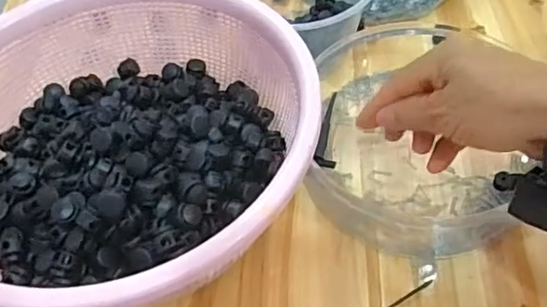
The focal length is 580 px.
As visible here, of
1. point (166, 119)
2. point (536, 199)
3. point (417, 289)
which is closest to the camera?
point (536, 199)

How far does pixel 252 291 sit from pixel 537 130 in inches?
8.86

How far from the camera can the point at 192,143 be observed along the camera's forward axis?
0.436m

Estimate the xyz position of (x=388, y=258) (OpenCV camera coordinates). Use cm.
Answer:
(8.4, 7.6, 42.1)

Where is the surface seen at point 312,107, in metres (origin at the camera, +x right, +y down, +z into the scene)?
(0.026, -0.030, 0.381)

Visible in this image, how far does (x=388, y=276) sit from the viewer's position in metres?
0.413

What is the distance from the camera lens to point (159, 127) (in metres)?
0.432

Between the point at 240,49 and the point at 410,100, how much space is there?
0.246 m

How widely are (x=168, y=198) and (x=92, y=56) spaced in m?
0.261

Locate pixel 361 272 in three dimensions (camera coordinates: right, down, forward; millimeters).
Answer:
(63, 85, 416)

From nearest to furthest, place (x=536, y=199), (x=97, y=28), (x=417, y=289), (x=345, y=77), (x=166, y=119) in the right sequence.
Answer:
(x=536, y=199) → (x=417, y=289) → (x=166, y=119) → (x=345, y=77) → (x=97, y=28)

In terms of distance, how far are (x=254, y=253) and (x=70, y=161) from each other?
146 mm

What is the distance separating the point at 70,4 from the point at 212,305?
24.6cm

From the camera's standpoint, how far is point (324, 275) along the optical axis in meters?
0.418

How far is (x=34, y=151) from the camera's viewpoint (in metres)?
0.454

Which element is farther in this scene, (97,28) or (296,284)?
(97,28)

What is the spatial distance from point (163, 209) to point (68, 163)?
0.276 ft

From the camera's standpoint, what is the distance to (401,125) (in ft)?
1.168

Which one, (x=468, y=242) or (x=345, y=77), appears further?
(x=345, y=77)

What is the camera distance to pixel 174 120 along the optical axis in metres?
0.450

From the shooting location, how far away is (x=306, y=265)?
0.422 m

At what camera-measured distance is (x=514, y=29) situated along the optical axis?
55.9cm

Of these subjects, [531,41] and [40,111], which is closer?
[40,111]
